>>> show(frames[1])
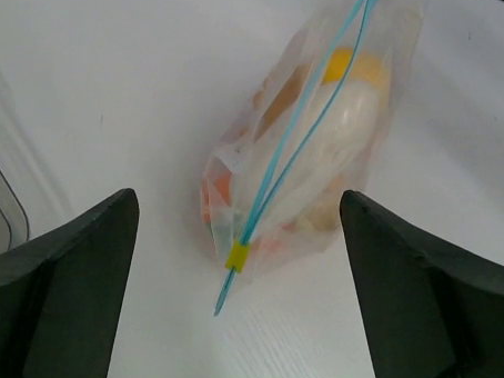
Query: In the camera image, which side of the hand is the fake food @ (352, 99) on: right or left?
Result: right
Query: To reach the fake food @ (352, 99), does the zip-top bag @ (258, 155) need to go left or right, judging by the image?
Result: right
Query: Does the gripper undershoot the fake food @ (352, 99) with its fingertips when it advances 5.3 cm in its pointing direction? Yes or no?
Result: Yes.
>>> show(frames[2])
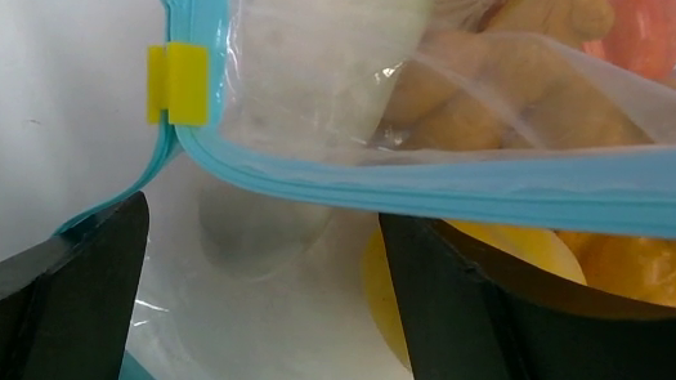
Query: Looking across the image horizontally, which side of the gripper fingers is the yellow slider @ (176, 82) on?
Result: left
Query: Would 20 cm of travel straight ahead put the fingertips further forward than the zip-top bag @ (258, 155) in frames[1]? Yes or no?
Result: Yes.
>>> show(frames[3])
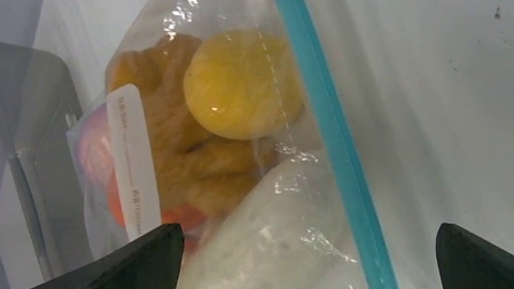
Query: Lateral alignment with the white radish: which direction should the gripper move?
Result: left
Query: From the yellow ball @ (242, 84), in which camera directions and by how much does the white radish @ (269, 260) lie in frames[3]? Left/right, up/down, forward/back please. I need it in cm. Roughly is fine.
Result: right by 1, down by 9, back by 1
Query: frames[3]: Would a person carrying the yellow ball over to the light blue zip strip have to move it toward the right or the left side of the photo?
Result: right
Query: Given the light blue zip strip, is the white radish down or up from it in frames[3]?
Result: down
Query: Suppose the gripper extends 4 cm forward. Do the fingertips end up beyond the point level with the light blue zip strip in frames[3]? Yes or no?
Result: No.
